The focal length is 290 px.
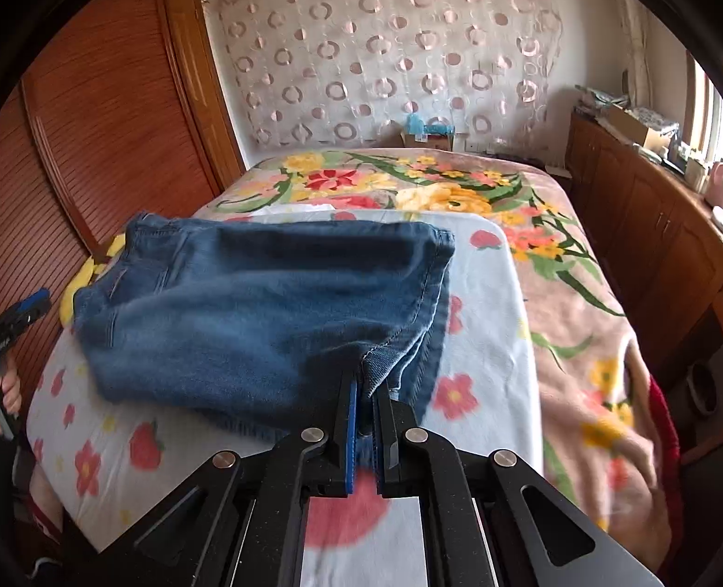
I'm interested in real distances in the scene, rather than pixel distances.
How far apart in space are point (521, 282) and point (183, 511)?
0.691 meters

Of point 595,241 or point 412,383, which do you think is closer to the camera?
point 412,383

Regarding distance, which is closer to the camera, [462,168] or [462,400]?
[462,400]

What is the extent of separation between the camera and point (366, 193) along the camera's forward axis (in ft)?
3.139

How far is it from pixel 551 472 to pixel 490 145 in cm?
188.0

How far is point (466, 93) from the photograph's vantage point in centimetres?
141.0

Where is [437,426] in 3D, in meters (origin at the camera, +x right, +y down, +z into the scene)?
(0.050, 0.087, 0.171)

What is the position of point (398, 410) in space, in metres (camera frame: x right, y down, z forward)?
(0.013, 0.039, 0.090)

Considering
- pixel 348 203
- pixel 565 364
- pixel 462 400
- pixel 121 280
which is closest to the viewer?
pixel 462 400

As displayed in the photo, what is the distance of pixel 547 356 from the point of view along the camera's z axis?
0.445 m

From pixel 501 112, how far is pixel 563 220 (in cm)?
114.7

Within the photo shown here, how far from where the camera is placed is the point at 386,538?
12.6 cm

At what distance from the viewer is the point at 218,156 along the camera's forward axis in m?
1.836

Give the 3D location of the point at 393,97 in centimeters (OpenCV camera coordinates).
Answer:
(20.4, -128.8, 156.2)

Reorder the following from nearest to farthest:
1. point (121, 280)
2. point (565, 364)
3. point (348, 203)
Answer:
point (121, 280) → point (565, 364) → point (348, 203)

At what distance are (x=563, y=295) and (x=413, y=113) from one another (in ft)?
5.283

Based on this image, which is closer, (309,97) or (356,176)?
(356,176)

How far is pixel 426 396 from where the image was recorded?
18.4cm

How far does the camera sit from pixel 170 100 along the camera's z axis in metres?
0.820

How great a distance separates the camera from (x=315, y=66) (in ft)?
4.806

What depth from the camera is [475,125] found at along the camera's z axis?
153.4 centimetres

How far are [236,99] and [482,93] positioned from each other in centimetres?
175.9

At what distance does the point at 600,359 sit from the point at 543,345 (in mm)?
140
